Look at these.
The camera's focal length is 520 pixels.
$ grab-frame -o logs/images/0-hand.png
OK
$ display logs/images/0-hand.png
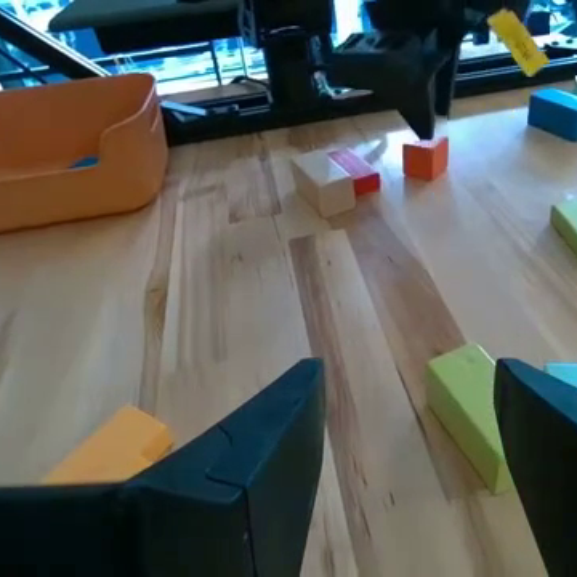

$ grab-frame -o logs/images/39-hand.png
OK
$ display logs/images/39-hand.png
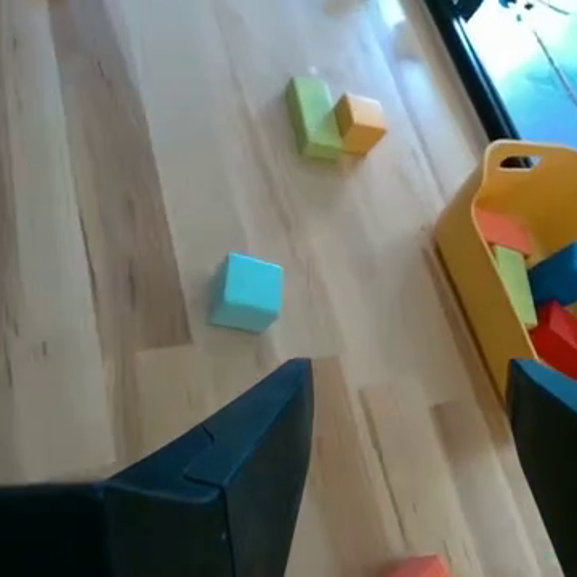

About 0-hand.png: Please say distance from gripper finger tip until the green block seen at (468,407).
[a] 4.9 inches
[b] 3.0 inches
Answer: [a]
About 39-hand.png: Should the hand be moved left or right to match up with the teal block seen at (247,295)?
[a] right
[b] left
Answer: [b]
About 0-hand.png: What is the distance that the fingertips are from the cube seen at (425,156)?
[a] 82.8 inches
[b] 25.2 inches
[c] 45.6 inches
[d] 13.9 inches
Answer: [d]
